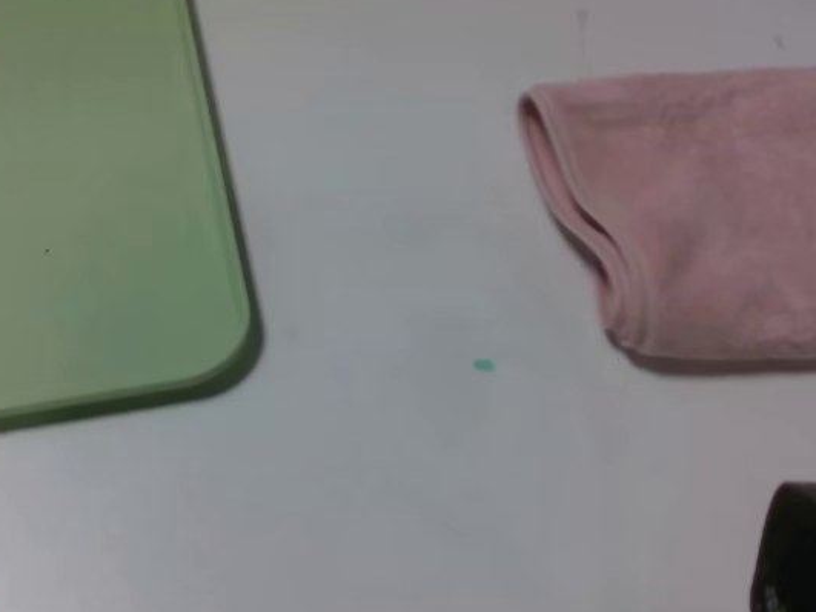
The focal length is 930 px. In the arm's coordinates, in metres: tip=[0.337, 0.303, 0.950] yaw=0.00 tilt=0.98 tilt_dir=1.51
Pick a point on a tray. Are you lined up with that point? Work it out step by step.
Tray: pixel (17, 166)
Where the gripper would land if lowered vertically: below the picture
Error right in the picture ≈ -0.133 m
Error up in the picture ≈ 0.277 m
Picture right, in the arm's axes = (cos(yaw), sin(yaw)) = (cos(0.00), sin(0.00)) = (1.000, 0.000)
Picture up, in the arm's axes = (-sin(yaw), cos(yaw)) = (0.000, 1.000)
Move = error right · picture right + error up · picture up = -0.133 · (1.000, 0.000) + 0.277 · (0.000, 1.000) = (-0.133, 0.277) m
Target = tip + move = (0.337, 0.303) + (-0.133, 0.277) = (0.204, 0.580) m
Length of the move = √((-0.133)² + 0.277²) = 0.307 m
Lined up (within 0.02 m)? 0.307 ≥ 0.02, so no
